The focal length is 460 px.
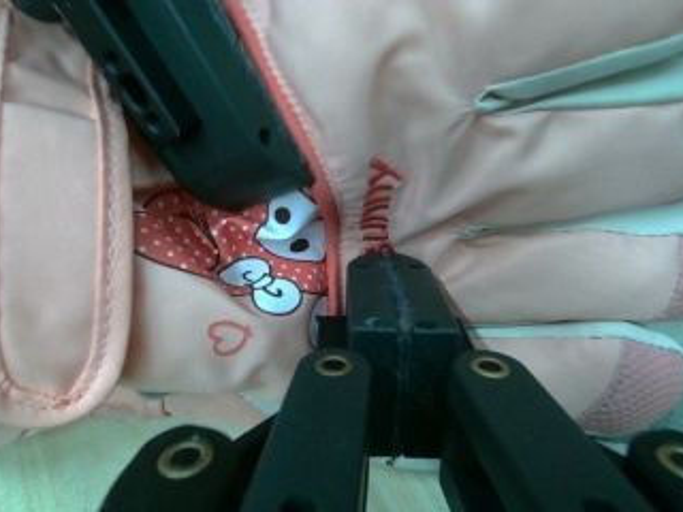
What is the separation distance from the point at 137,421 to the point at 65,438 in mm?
20

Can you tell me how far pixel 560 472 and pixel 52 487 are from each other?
0.126 meters

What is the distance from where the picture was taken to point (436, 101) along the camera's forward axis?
92mm

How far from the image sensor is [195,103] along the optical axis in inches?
2.70

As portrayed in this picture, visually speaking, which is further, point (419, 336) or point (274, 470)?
point (419, 336)

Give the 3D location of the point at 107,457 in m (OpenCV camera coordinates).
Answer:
(-0.061, 0.053, 0.120)

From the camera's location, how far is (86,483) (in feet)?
0.386

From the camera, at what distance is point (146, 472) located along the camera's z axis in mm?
53

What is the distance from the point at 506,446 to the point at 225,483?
3.2cm

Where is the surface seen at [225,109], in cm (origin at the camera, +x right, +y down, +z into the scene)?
(-1.7, -2.2, 6.8)

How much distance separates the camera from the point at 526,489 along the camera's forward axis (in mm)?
47

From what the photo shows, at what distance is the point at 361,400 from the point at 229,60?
53 mm

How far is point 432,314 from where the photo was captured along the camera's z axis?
0.075 meters

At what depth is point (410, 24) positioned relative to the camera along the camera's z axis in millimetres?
85

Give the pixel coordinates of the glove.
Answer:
[526,129]

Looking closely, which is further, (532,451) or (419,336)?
(419,336)

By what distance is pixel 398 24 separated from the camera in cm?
8.5
